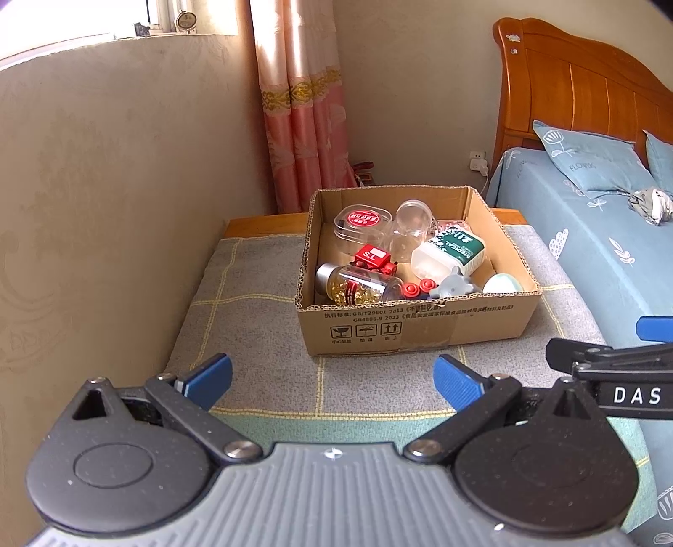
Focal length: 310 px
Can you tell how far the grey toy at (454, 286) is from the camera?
299 mm.
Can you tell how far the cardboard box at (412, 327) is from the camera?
298 mm.
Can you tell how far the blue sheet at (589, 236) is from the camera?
646 mm.
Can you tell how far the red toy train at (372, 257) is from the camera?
374 mm.
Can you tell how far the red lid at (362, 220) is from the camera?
420 mm.
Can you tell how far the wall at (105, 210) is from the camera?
243 mm.
